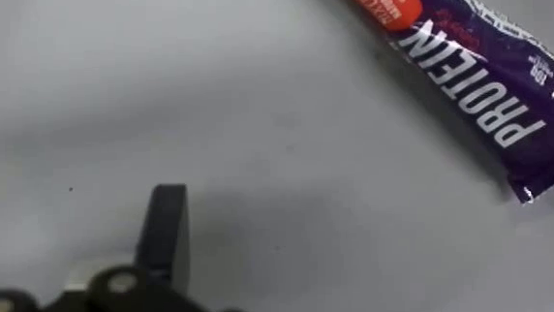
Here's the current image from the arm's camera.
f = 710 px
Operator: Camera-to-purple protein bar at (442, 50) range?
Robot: 22.9 centimeters
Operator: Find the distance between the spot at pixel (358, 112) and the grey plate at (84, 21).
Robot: 10.5 centimeters
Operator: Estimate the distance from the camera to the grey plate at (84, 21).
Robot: 24.7 centimeters
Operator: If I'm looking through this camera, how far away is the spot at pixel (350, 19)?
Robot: 25.2 centimeters
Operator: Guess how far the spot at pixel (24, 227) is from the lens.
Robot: 26.8 centimeters
